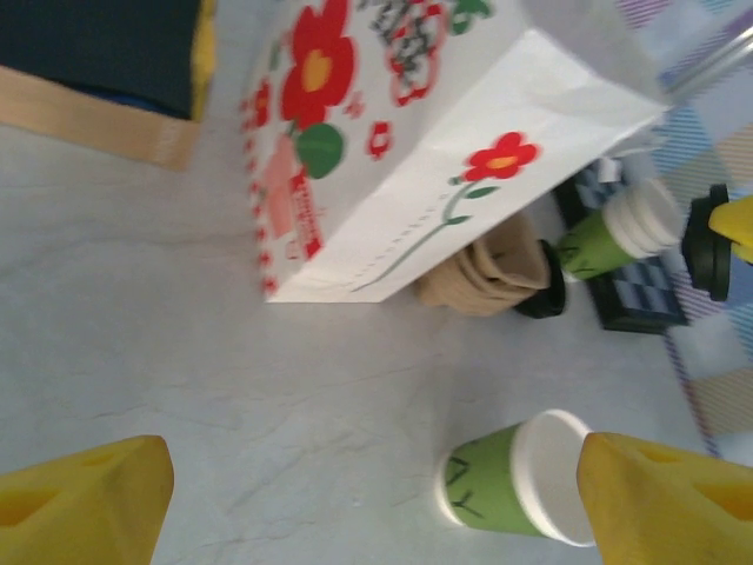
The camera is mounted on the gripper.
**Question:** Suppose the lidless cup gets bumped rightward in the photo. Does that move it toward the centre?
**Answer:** no

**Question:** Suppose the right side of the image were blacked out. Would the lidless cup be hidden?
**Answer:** yes

